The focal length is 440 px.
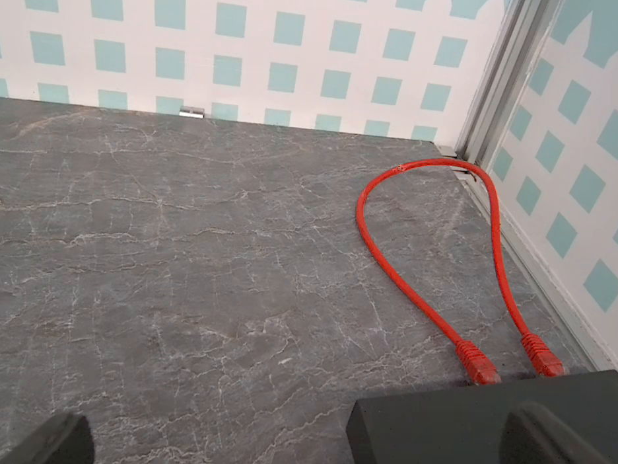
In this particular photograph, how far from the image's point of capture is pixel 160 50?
0.450m

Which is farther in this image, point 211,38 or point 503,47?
point 503,47

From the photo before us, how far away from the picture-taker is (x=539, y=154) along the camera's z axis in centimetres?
46.8

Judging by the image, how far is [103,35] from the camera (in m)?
0.435

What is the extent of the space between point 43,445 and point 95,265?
225 mm

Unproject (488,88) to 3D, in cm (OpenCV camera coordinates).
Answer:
(20.6, -15.6, 50.7)

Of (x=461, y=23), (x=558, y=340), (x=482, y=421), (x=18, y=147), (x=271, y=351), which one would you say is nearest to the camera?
(x=482, y=421)

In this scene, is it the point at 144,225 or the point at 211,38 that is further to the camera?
the point at 211,38

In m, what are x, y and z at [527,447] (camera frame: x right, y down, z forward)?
(0.043, 0.039, 0.093)

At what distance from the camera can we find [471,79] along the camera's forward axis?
0.513 meters

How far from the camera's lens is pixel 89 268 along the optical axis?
286 mm

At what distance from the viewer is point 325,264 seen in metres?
0.331

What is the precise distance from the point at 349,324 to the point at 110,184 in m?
0.216

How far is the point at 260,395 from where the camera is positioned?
24.4 centimetres

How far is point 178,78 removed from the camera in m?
0.471

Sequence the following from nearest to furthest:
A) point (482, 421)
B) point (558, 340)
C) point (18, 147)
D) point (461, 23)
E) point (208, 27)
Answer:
point (482, 421) → point (558, 340) → point (18, 147) → point (208, 27) → point (461, 23)

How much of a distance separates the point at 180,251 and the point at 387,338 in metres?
0.151

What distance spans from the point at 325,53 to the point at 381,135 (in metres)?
0.122

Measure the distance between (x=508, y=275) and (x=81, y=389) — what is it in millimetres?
307

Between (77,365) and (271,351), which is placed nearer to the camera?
(77,365)

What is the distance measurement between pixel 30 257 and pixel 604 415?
1.128 feet

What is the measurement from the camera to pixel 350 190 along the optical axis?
1.352 ft

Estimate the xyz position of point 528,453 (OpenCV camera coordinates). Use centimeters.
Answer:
(4.3, 4.0, 9.2)
